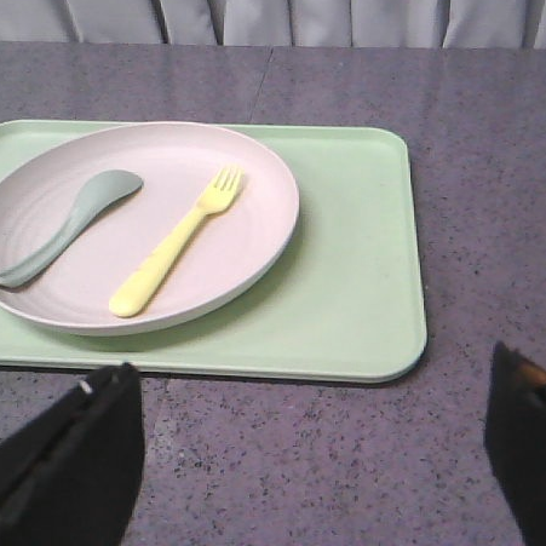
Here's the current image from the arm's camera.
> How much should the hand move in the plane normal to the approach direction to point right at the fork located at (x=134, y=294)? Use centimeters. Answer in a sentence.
The in-plane displacement from the gripper axis to the fork located at (x=134, y=294) amounts to 10.9 cm left and 9.4 cm down.
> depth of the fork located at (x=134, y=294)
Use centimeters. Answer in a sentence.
The range from the camera to the fork located at (x=134, y=294) is 37.9 cm.
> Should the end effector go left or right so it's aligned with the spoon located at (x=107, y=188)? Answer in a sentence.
Horizontally, the spoon located at (x=107, y=188) is offset from the gripper to the left.
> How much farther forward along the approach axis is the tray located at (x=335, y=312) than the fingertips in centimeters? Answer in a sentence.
Projected onto the approach axis, the distance from the fingertips to the tray located at (x=335, y=312) comes to 23.9 cm.
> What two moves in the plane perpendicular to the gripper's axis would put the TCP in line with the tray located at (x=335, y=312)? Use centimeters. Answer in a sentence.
Aligning the claw with the tray located at (x=335, y=312) in the gripper frame takes 1.9 cm right and 10.3 cm down.
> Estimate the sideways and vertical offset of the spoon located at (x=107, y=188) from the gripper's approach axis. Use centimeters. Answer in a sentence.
The sideways and vertical offset from the gripper's axis to the spoon located at (x=107, y=188) is 15.1 cm left and 5.1 cm down.
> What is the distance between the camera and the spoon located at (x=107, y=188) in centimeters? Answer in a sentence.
Measured from the camera, the spoon located at (x=107, y=188) is 45.5 cm away.
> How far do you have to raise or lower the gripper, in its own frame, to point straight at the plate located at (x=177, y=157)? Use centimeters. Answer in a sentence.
For the arm to point straight at the plate located at (x=177, y=157), its up/down shift in the gripper's frame is 3.8 cm down.
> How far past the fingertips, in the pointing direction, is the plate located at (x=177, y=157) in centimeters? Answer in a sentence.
The gripper's remaining advance to be level with the plate located at (x=177, y=157) is 39.1 cm.
